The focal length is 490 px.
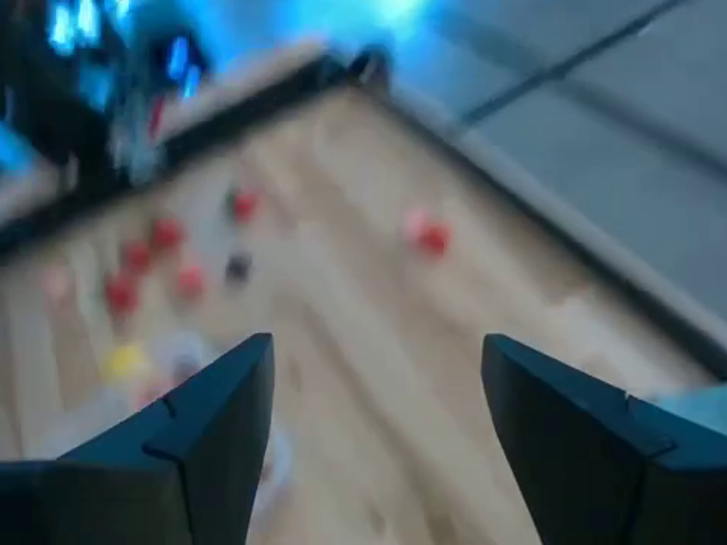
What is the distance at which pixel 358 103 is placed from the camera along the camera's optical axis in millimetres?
688

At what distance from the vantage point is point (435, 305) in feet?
1.554

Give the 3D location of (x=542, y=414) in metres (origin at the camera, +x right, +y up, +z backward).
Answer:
(0.030, -0.024, -0.084)

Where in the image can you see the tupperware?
(190, 364)

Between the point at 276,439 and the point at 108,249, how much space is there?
1.148 ft

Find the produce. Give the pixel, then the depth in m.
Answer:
(167, 235), 0.589 m

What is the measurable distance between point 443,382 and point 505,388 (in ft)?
1.114

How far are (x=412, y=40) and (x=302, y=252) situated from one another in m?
2.134

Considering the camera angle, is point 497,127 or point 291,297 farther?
point 497,127

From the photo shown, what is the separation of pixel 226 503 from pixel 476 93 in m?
2.138

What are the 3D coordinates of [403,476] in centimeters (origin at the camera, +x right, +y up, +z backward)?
(3.1, -15.9, -38.6)

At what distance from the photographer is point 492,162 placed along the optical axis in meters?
0.557

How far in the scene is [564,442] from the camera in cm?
7.9

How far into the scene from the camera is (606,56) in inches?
78.46

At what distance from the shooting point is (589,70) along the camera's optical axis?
1965mm

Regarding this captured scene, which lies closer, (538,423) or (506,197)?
(538,423)

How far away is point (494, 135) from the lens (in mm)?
1854

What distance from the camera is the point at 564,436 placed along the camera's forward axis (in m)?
0.079
